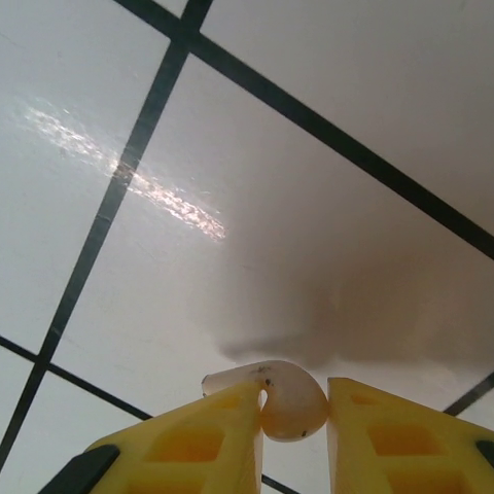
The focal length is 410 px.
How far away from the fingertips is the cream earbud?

0.6cm

